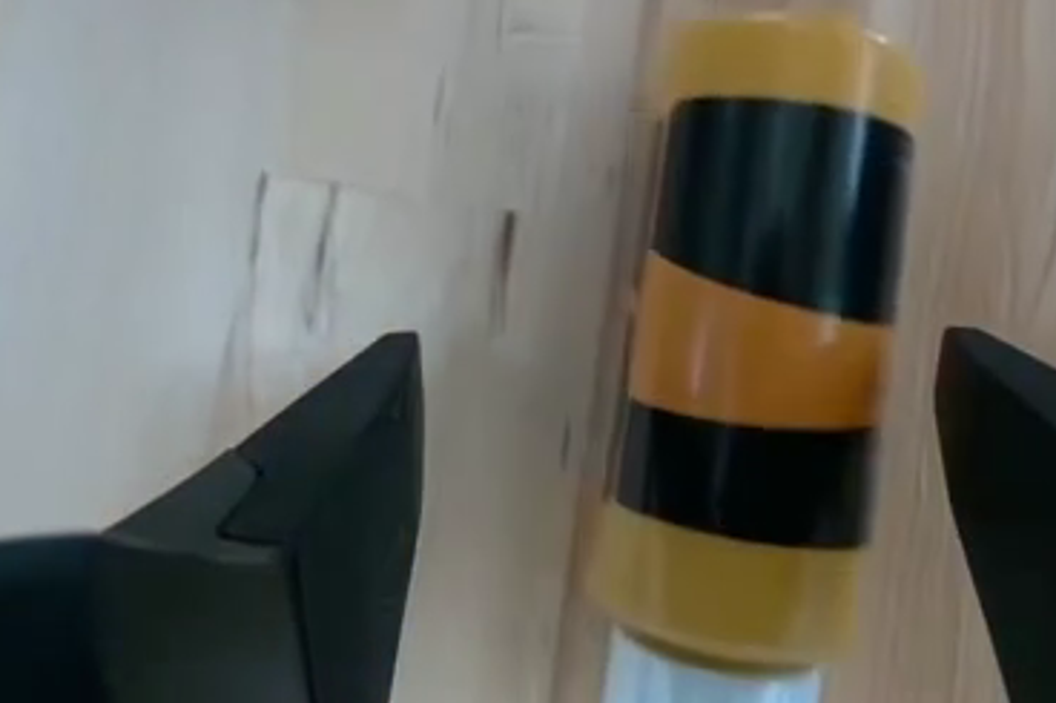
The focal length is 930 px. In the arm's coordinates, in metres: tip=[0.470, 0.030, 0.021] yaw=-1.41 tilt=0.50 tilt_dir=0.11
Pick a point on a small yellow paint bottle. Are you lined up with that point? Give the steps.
Small yellow paint bottle: pixel (770, 388)
Going straight down, the gripper lands at: (674, 386)
Offset right in the image ≈ 0.009 m
Offset up in the image ≈ 0.001 m
Image right, in the arm's axes = (cos(yaw), sin(yaw)) = (cos(-1.41), sin(-1.41)) = (0.160, -0.987)
Image up, in the arm's axes = (-sin(yaw), cos(yaw)) = (0.987, 0.160)
Move = offset right × image right + offset up × image up = 0.009 × (0.160, -0.987) + 0.001 × (0.987, 0.160) = (0.002, -0.009) m
Goal = tip + move = (0.470, 0.030) + (0.002, -0.009) = (0.472, 0.021) m
Length of the move = √(0.002² + (-0.009)²) = 0.009 m
Lined up (within 0.02 m)? 0.009 < 0.02, so yes
